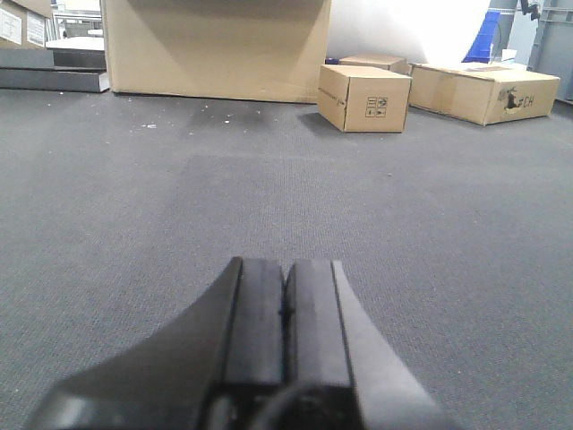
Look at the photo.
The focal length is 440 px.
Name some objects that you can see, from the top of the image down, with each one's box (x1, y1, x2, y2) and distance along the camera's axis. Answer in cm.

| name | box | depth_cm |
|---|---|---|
| large cardboard box | [102, 0, 330, 102] | 91.2 |
| small cardboard box | [339, 54, 410, 74] | 98.4 |
| small cardboard box | [410, 63, 560, 125] | 86.1 |
| small cardboard box | [318, 65, 411, 132] | 73.9 |

